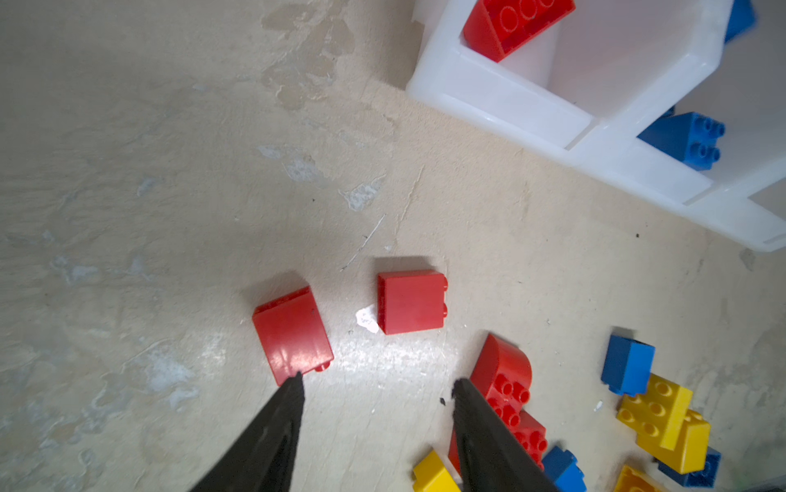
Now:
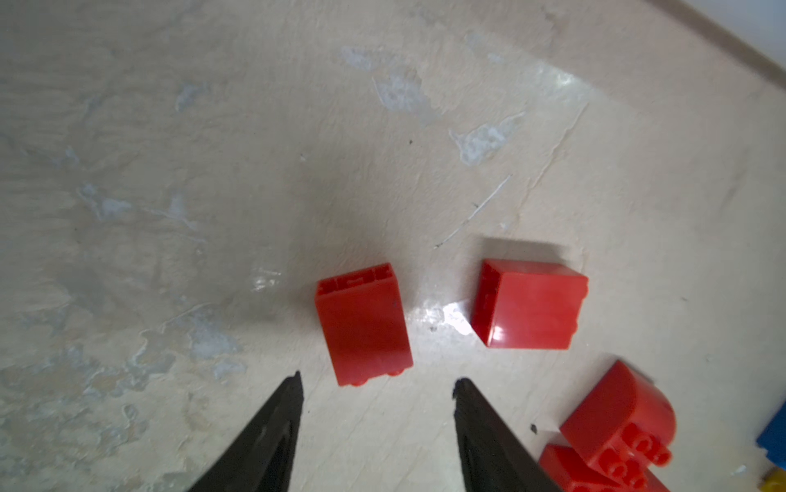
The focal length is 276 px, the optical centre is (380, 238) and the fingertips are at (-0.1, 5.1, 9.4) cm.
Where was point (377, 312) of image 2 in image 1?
[302, 322]
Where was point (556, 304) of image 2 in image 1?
[427, 296]
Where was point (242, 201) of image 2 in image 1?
[191, 255]
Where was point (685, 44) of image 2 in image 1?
[472, 128]
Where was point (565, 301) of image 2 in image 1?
[433, 293]
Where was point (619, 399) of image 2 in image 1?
[491, 360]
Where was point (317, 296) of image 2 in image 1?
[254, 316]
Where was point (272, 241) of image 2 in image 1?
[216, 282]
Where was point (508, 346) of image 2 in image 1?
[400, 331]
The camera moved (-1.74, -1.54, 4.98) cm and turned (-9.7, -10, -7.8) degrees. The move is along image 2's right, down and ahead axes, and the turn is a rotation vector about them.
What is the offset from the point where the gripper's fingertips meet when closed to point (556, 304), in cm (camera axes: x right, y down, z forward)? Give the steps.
In image 1: (427, 296)
Lens distortion: small
Without the rotation = (427, 296) rotated by (9.7, 10, 7.8) degrees = (471, 259)
Parallax in x = 471 - 556 = -85 px
Pixels from centre = 471 - 380 = 91 px
Depth = (focal length * move right - pixels from centre * move ahead) / parallax = (276 * (-1.74) - 91 * 4.98) / (-85) = (-480.24 - 453.18) / (-85) = -933.42 / (-85) = 11.0 cm
Right of the camera ≈ 7.1 cm
Down from the camera ≈ 2.5 cm
Offset = (right, down, depth) - fingertips = (7.1, 2.5, 11.0) - (-0.1, 5.1, 9.4) = (7.2, -2.6, 1.6) cm
Between the fingers? no
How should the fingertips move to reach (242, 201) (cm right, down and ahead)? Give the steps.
In image 1: (191, 255)
Lens distortion: small
Without the rotation = (191, 255) rotated by (9.7, 10, 7.8) degrees = (256, 188)
Parallax in x = 256 - 242 = 14 px
Pixels from centre = 256 - 380 = -124 px
Depth = (focal length * move right - pixels from centre * move ahead) / parallax = (276 * (-1.74) - (-124) * 4.98) / 14 = (-480.24 - (-617.52)) / 14 = 137.28 / 14 = 9.8 cm
Right of the camera = (x - centre x) * depth / focal length = (242 - 380) * 9.8 / 276 = -4.9 cm
Down from the camera = (y - centre y) * depth / focal length = (201 - 238) * 9.8 / 276 = -1.3 cm
Offset = (right, down, depth) - fingertips = (-4.9, -1.3, 9.8) - (-0.1, 5.1, 9.4) = (-4.8, -6.4, 0.4) cm
Between the fingers? no
